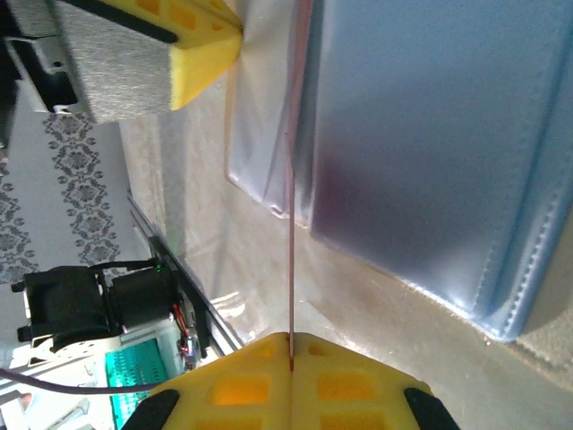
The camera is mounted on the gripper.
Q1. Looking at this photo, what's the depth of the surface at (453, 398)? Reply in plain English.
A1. Measured from the camera, the surface at (453, 398) is 98 millimetres away.

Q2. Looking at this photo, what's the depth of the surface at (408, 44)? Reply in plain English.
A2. Measured from the camera, the surface at (408, 44) is 77 millimetres away.

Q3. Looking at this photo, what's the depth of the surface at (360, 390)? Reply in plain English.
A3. Measured from the camera, the surface at (360, 390) is 70 millimetres away.

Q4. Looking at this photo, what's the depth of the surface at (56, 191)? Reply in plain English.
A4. Measured from the camera, the surface at (56, 191) is 594 millimetres away.

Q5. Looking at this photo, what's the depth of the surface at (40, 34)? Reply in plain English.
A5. Measured from the camera, the surface at (40, 34) is 110 millimetres away.

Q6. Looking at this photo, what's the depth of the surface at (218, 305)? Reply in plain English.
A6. Measured from the camera, the surface at (218, 305) is 290 millimetres away.

